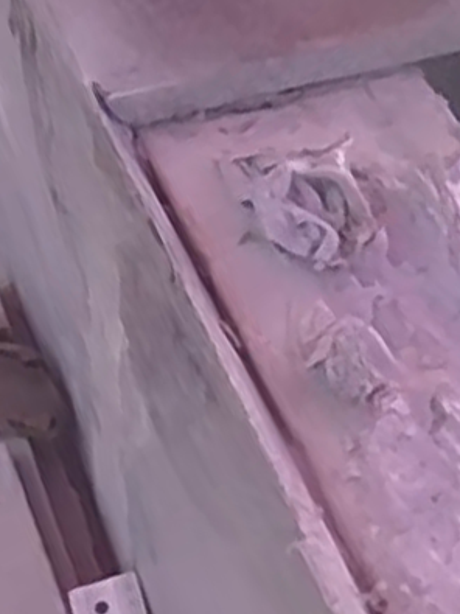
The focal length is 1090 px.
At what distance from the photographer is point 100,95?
0.420 metres

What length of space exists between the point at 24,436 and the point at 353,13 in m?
0.380

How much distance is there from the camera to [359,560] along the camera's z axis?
0.336 meters

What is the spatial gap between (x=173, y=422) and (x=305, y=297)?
0.330 ft

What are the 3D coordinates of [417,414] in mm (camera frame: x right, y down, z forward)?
(62, 35, 362)

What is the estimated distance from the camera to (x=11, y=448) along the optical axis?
0.718 m

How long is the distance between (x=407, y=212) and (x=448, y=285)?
0.040 metres

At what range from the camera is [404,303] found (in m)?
0.391

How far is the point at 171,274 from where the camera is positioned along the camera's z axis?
1.214 feet

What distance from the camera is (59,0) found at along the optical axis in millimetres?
473

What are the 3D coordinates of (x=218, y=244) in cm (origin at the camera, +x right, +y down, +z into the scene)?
(-0.4, -2.4, 40.8)

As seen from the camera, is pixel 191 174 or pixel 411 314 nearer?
pixel 411 314

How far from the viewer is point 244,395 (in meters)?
0.342

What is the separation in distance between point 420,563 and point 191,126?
20.5 cm

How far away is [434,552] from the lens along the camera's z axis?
33.2 cm

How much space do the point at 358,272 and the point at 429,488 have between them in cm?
8.7

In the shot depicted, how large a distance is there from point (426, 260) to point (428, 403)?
0.060 metres

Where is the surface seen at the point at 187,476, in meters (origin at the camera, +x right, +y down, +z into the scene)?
(-0.018, 0.072, 0.476)

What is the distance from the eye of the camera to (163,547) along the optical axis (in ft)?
1.909
